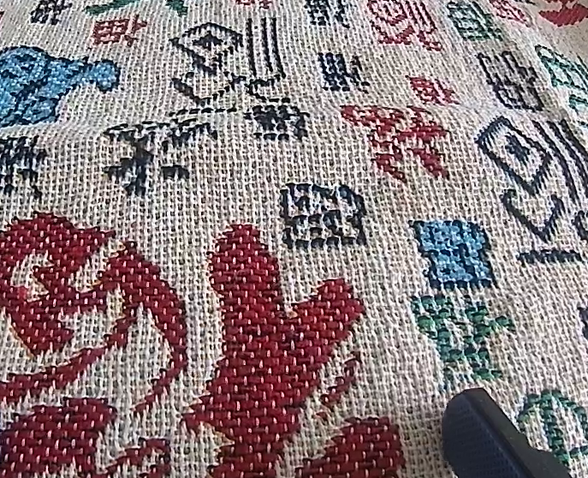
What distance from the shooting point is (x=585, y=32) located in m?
0.240

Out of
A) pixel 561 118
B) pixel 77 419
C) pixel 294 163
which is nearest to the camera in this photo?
pixel 77 419

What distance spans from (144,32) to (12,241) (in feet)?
0.343

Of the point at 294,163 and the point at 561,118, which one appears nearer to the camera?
the point at 294,163

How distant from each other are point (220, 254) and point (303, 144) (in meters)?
0.045

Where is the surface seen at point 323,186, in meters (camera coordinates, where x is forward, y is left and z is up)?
(0.151, -0.008, 0.015)

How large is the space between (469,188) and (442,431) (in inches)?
3.01

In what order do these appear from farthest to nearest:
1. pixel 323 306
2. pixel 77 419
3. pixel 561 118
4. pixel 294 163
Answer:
pixel 561 118 → pixel 294 163 → pixel 323 306 → pixel 77 419

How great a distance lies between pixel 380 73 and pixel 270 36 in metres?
0.045

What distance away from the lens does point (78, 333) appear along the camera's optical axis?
11.6 cm

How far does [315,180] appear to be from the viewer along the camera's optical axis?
15.1cm

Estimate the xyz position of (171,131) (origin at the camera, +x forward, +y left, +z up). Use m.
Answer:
(0.151, 0.036, 0.032)

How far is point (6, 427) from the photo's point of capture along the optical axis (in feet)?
0.328

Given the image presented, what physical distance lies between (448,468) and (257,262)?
0.069 metres

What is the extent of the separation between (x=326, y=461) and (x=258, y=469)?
1.5 centimetres

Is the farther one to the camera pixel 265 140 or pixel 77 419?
pixel 265 140

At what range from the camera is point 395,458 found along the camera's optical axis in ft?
0.354

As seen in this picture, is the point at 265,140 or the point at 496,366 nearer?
the point at 496,366

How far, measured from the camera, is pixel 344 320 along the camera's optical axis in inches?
4.99

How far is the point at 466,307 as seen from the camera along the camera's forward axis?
134 mm

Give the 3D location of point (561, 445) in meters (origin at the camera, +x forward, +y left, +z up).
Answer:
(0.112, -0.068, -0.050)

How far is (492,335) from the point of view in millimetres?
129

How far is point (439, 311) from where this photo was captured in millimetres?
132
